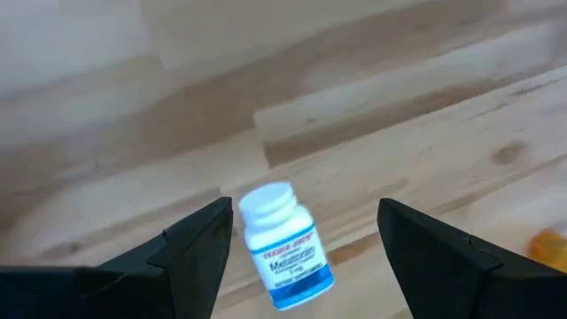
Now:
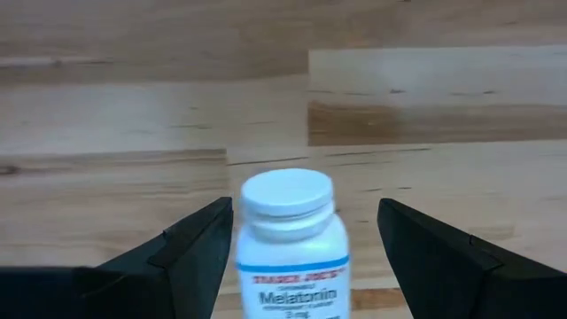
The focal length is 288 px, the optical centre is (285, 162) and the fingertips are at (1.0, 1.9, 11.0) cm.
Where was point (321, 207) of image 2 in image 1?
[289, 200]
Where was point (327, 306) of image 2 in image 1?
[311, 258]
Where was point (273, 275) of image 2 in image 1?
[274, 249]
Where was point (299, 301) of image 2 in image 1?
[294, 261]
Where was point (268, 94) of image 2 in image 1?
[236, 145]
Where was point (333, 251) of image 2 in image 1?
[303, 223]
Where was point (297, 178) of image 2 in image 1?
[269, 189]
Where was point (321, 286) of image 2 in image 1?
[304, 247]
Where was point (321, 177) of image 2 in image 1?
[283, 185]
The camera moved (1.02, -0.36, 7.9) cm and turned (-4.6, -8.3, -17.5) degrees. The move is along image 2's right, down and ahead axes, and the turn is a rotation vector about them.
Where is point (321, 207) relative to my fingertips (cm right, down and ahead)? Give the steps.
Same point in image 1: (289, 200)
Lens distortion: small
Corrected for the turn = (289, 200) rotated by (4.6, 8.3, 17.5) degrees = (322, 183)
Disparity in y = 183 − 207 = -24 px
Pixels from centre = 183 − 162 = 21 px
Depth = (focal length × move down − pixels from centre × move ahead) ÷ disparity = (288 × (-0.36) − 21 × 7.9) ÷ (-24) = (-103.68 − 165.9) ÷ (-24) = -269.58 ÷ (-24) = 11.2 cm
Right of the camera = (x − centre x) × depth ÷ focal length = (321 − 285) × 11.2 ÷ 288 = 1.4 cm
Down from the camera = (y − centre y) × depth ÷ focal length = (207 − 162) × 11.2 ÷ 288 = 1.7 cm
Offset = (right, down, depth) − fingertips = (1.4, 1.7, 11.2) − (1.0, 1.9, 11.0) = (0.4, -0.2, 0.2) cm
Is that point where the fingertips would close? yes
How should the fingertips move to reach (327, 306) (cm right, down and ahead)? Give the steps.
Same point in image 1: (311, 258)
Lens distortion: small
Corrected for the turn = (311, 258) rotated by (4.6, 8.3, 17.5) degrees = (325, 244)
Disparity in y = 244 − 306 = -62 px
Pixels from centre = 244 − 162 = 82 px
Depth = (focal length × move down − pixels from centre × move ahead) ÷ disparity = (288 × (-0.36) − 82 × 7.9) ÷ (-62) = (-103.68 − 647.8) ÷ (-62) = -751.48 ÷ (-62) = 12.1 cm
Right of the camera = (x − centre x) × depth ÷ focal length = (327 − 285) × 12.1 ÷ 288 = 1.8 cm
Down from the camera = (y − centre y) × depth ÷ focal length = (306 − 162) × 12.1 ÷ 288 = 6.0 cm
Offset = (right, down, depth) − fingertips = (1.8, 6.0, 12.1) − (1.0, 1.9, 11.0) = (0.8, 4.1, 1.1) cm
Is that point where the fingertips would close? no
